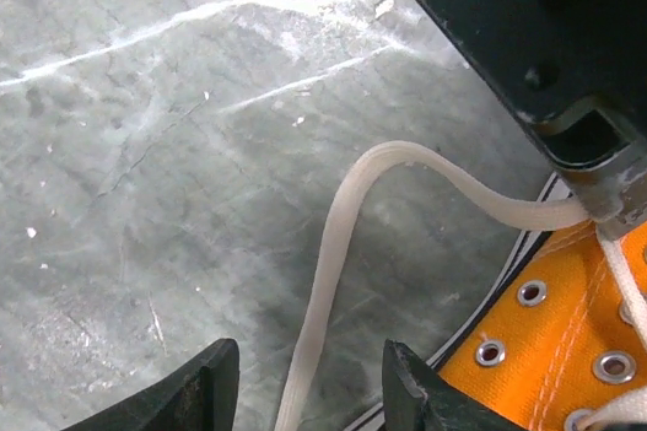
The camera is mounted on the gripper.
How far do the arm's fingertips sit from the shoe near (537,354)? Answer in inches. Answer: ~2.4 inches
